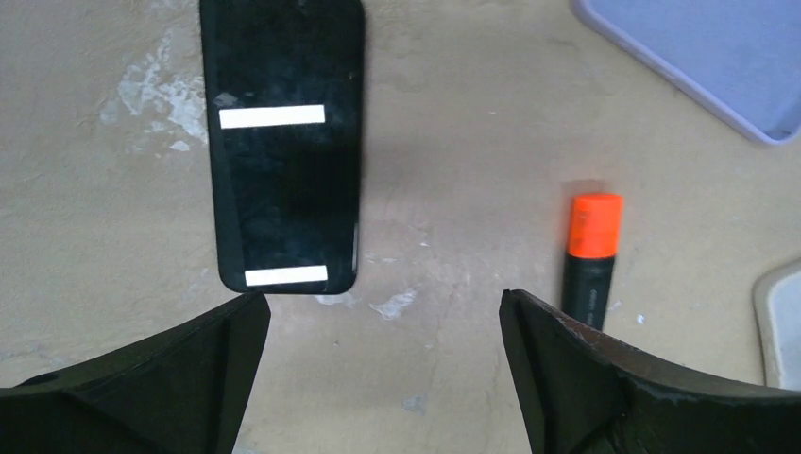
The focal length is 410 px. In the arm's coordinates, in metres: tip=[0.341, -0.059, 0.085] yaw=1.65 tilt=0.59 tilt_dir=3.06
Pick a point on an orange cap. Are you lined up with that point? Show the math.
Orange cap: pixel (596, 213)
Going straight down, the gripper lands at: (376, 243)
Gap right in the picture ≈ 0.115 m
Gap up in the picture ≈ 0.018 m
Picture right, in the arm's axes = (cos(yaw), sin(yaw)) = (cos(1.65), sin(1.65)) = (-0.079, 0.997)
Picture up, in the arm's axes = (-sin(yaw), cos(yaw)) = (-0.997, -0.079)
Move = gap right × picture right + gap up × picture up = 0.115 × (-0.079, 0.997) + 0.018 × (-0.997, -0.079) = (-0.027, 0.113) m
Target = tip + move = (0.341, -0.059) + (-0.027, 0.113) = (0.314, 0.054) m
Length of the move = √((-0.027)² + 0.113²) = 0.116 m
Lined up (within 0.02 m)? 0.116 ≥ 0.02, so no
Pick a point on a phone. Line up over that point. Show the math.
Phone: pixel (281, 44)
Going straight down, the gripper lands at: (376, 243)
Gap right in the picture ≈ -0.042 m
Gap up in the picture ≈ 0.096 m
Picture right, in the arm's axes = (cos(yaw), sin(yaw)) = (cos(1.65), sin(1.65)) = (-0.079, 0.997)
Picture up, in the arm's axes = (-sin(yaw), cos(yaw)) = (-0.997, -0.079)
Move = gap right × picture right + gap up × picture up = -0.042 × (-0.079, 0.997) + 0.096 × (-0.997, -0.079) = (-0.092, -0.049) m
Target = tip + move = (0.341, -0.059) + (-0.092, -0.049) = (0.249, -0.108) m
Length of the move = √((-0.092)² + (-0.049)²) = 0.104 m
Lined up already (within 0.02 m)? 0.104 ≥ 0.02, so no
